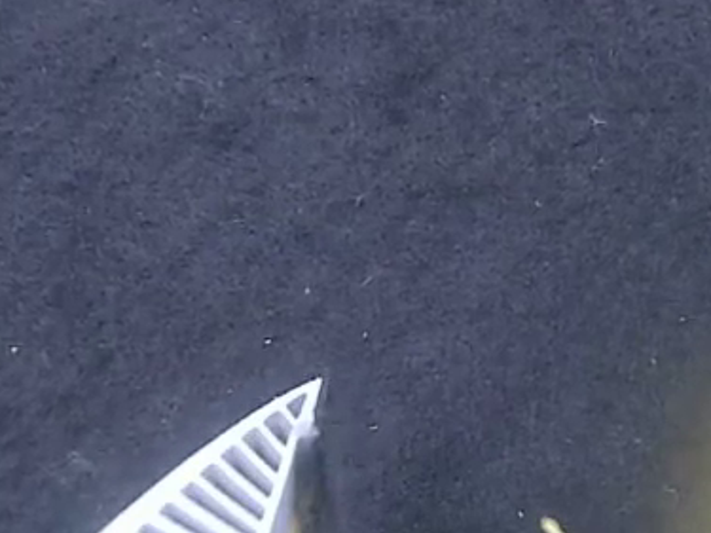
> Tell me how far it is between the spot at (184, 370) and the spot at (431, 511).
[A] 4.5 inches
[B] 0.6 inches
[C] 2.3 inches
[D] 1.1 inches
[C] 2.3 inches
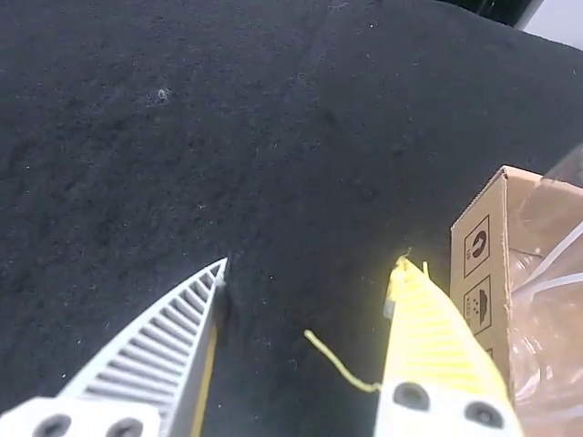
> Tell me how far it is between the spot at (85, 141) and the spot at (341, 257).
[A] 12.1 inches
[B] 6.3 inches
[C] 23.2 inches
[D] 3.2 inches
[B] 6.3 inches
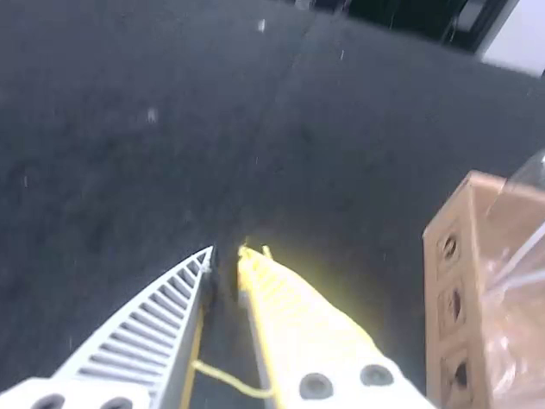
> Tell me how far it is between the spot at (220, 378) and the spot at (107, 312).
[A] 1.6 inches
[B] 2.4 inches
[B] 2.4 inches
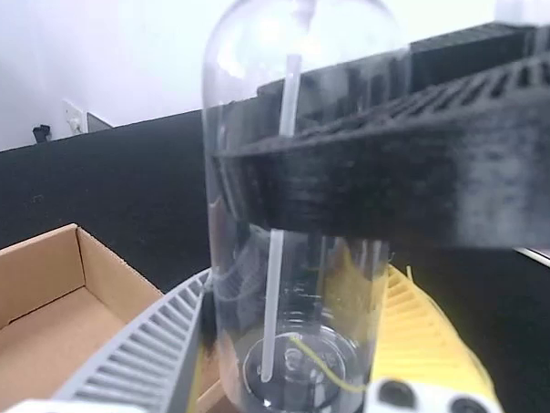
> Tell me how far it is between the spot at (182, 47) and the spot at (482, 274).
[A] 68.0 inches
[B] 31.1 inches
[B] 31.1 inches
